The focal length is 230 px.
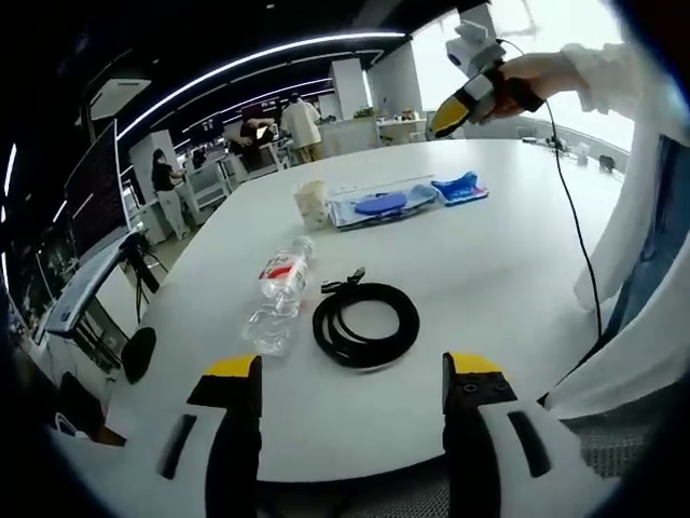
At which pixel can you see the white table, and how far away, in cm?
[506, 259], 26.7 cm

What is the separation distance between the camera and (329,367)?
0.198 meters

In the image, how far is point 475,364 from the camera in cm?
8.8

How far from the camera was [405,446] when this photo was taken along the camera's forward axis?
0.125m

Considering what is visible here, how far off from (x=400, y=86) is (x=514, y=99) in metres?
5.495

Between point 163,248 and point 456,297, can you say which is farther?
point 163,248

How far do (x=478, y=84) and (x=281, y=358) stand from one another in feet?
1.188

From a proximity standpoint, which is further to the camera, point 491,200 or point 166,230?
point 166,230

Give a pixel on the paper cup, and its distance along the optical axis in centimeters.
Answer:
(313,202), 39.5 centimeters

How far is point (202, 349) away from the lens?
0.760ft

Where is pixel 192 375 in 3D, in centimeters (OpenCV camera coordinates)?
(-19.5, 14.4, 19.8)

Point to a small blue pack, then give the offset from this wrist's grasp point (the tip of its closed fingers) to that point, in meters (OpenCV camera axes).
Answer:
(461,190), offset (0.246, -0.198, 0.326)

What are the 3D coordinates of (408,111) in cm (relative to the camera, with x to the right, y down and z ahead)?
(95.1, -247.9, 324.5)

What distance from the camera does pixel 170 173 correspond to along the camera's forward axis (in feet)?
7.821

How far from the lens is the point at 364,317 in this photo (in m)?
0.240

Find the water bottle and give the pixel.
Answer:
(276, 295)

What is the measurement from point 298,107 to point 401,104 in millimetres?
3265

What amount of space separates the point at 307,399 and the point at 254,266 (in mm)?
261

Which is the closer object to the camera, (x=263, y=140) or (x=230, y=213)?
(x=230, y=213)

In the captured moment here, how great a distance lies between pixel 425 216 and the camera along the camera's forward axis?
0.403 metres

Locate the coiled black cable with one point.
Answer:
(366, 324)

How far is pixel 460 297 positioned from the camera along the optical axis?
23.6 centimetres
